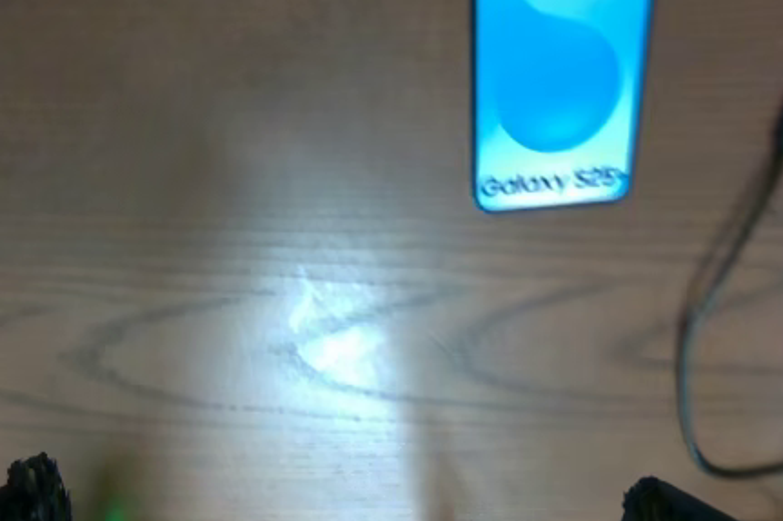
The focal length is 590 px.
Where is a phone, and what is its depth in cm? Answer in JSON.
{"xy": [562, 26], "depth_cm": 24.8}
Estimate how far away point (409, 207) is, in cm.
29.3
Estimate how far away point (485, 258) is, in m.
0.31
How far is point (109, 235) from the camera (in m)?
0.30
